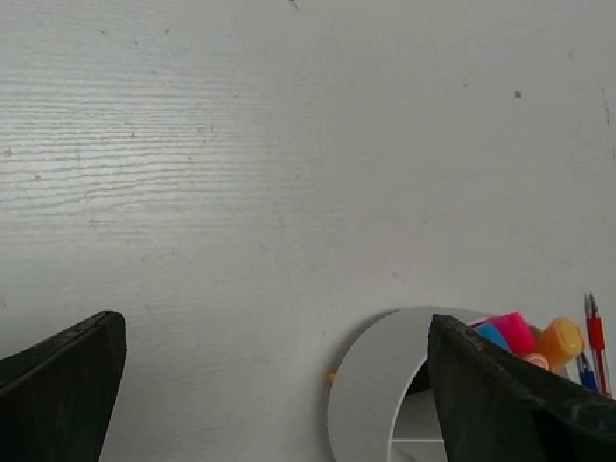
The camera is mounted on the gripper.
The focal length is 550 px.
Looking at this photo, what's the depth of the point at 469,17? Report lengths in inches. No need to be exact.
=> 17 in from the camera.
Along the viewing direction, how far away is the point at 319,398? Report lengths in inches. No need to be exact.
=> Roughly 15 in.
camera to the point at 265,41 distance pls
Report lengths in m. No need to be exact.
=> It's roughly 0.36 m from the lens.
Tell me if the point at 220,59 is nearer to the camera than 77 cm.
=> yes
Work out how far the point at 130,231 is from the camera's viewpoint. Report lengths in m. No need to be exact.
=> Roughly 0.32 m.
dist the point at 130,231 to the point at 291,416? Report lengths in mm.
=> Somewhere around 164 mm.
